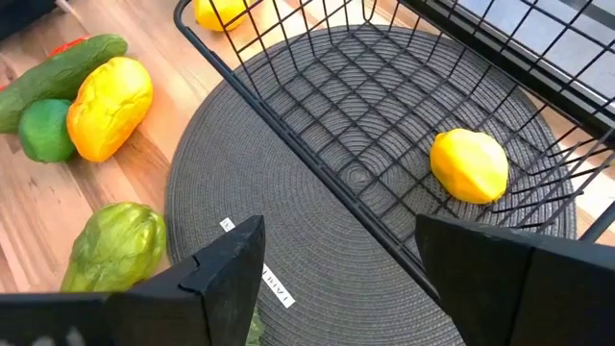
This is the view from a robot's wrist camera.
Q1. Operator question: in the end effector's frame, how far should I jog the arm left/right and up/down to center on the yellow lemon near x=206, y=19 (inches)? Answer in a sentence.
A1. The sideways and vertical offset from the gripper's axis to the yellow lemon near x=206, y=19 is 5.3 in left and 3.8 in up.

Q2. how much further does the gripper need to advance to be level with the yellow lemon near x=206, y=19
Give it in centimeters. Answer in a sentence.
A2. The remaining forward travel before the fingers are even with the yellow lemon near x=206, y=19 is 30.2 cm.

